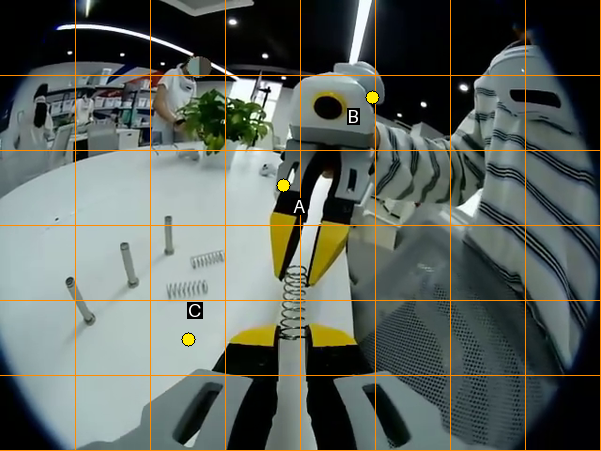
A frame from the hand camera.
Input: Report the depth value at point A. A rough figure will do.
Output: About 16cm.
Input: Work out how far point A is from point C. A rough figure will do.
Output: About 17cm.
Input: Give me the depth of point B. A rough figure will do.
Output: About 14cm.
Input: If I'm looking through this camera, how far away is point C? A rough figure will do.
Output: About 16cm.
